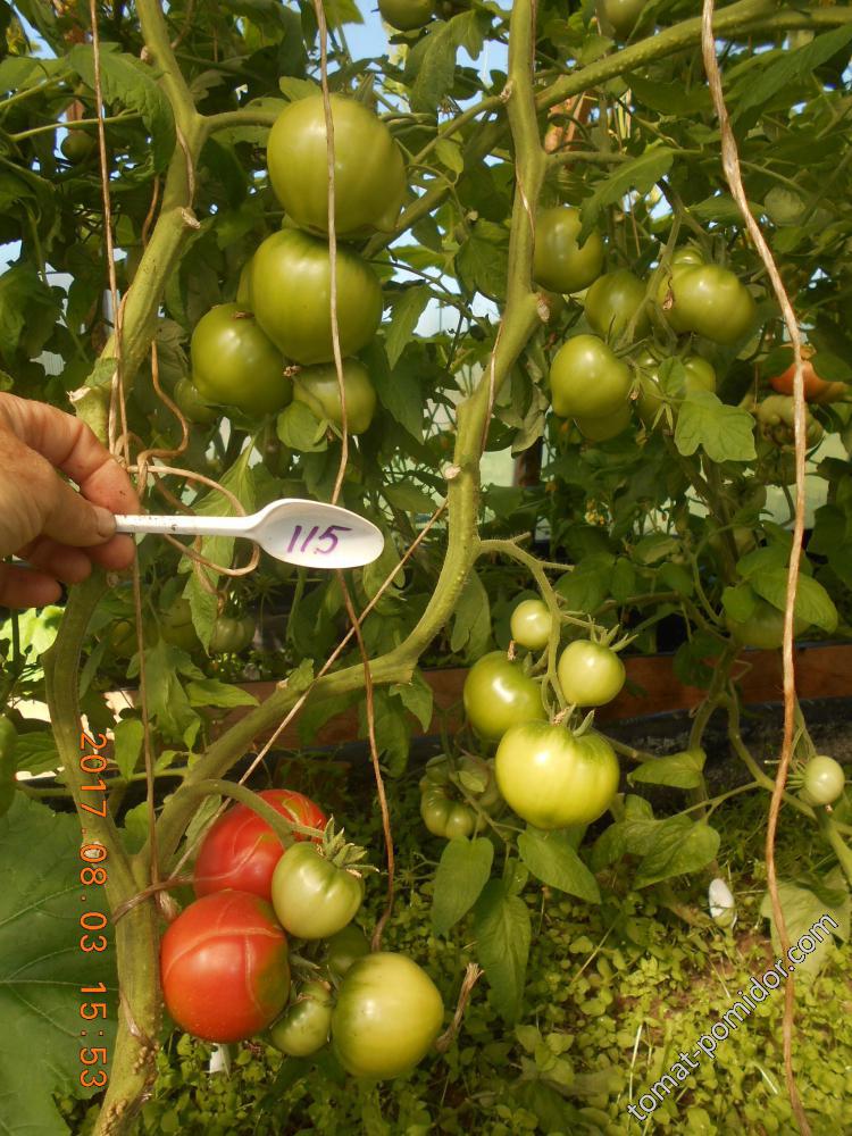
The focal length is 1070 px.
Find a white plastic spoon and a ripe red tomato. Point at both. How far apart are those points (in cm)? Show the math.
White plastic spoon: pixel (282, 532), depth ≈ 60.0 cm
Ripe red tomato: pixel (225, 967), depth ≈ 57.8 cm
Gap in the image plane ≈ 23.8 cm
Depth gap = 60.0 - 57.8 = 2.2 cm
Distance = √(gap in the image plane² + depth gap²) = √(23.8² + 2.2²) = 23.9 cm
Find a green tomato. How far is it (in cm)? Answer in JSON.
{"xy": [351, 167], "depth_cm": 61.9}
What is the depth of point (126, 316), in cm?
62.5
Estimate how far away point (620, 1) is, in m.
0.805
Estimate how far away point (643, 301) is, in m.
0.774
